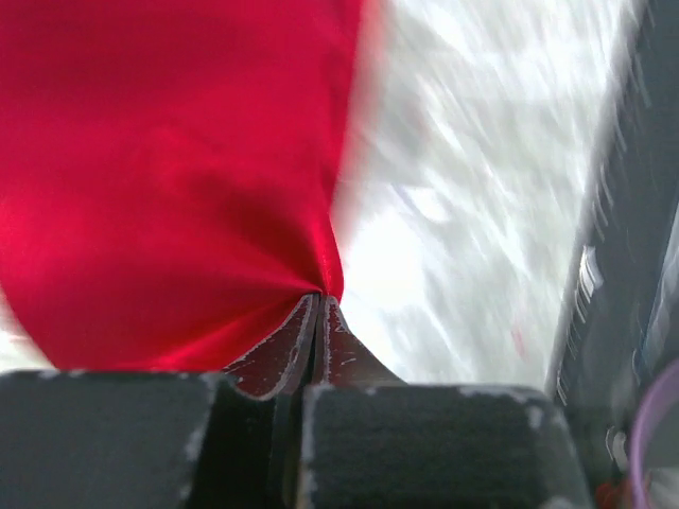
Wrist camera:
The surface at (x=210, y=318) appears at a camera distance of 10 in.
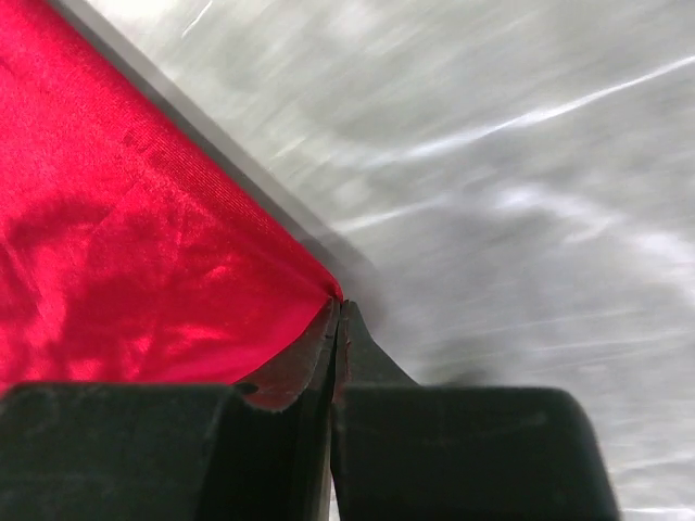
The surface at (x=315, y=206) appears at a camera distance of 6 in.
